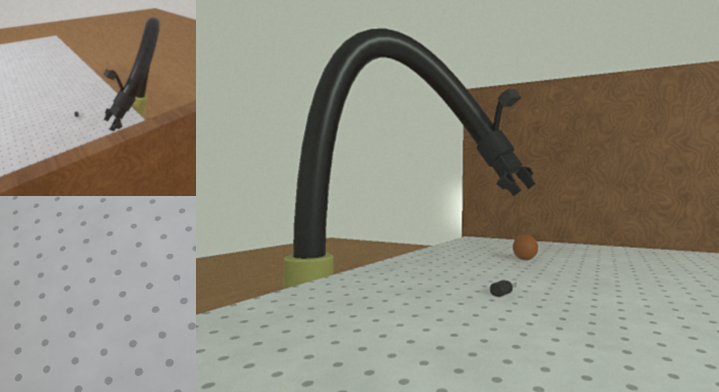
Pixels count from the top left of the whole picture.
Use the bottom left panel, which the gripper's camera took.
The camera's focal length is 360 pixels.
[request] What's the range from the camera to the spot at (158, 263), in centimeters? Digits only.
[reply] 42.5
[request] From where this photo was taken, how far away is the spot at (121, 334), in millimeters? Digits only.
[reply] 391
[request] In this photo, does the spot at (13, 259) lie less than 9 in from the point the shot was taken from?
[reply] no
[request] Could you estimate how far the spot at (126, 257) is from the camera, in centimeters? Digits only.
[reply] 44.5
